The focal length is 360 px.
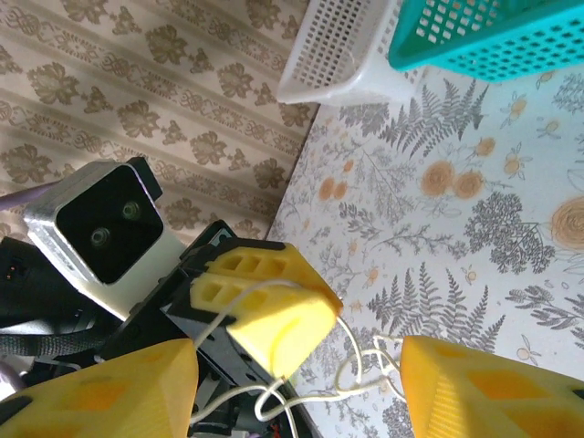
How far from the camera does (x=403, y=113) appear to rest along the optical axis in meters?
0.464

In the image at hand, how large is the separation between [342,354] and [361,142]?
0.968 ft

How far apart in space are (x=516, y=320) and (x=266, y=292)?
22.7 cm

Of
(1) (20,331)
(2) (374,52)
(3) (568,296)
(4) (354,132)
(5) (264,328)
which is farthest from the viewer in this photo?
(4) (354,132)

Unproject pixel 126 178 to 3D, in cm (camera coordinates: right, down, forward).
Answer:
(-7.4, -1.8, 15.6)

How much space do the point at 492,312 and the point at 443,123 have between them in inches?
8.42

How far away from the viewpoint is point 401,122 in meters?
0.462

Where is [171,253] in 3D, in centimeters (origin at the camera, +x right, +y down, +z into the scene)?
(-6.3, 1.8, 18.1)

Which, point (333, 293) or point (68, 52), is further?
point (68, 52)

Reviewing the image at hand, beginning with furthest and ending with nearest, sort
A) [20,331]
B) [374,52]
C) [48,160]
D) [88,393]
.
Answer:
[48,160]
[374,52]
[20,331]
[88,393]

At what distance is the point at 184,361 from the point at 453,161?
35.6 centimetres

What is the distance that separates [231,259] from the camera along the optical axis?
0.556ft

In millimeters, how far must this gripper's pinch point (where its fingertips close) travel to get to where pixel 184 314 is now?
70

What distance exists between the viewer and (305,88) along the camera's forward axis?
600 mm

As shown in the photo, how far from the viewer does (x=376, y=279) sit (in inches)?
16.28

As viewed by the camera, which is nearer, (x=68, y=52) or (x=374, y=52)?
(x=374, y=52)

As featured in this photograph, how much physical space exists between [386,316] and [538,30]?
282 millimetres

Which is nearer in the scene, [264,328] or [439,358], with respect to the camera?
[439,358]

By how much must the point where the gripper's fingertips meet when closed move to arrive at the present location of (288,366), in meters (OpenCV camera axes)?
(-0.003, 0.022, 0.046)

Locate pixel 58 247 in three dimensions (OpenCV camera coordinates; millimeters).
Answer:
(-94, 12, 140)

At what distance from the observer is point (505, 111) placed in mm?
335

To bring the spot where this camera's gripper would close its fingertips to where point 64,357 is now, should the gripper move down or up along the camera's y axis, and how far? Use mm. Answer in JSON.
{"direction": "down", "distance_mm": 55}

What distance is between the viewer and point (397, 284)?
0.384 m

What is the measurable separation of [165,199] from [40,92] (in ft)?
0.858

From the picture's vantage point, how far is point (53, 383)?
69 millimetres

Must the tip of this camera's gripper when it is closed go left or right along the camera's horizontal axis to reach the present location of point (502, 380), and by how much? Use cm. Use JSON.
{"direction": "right", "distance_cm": 4.1}

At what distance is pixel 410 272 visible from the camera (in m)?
0.374
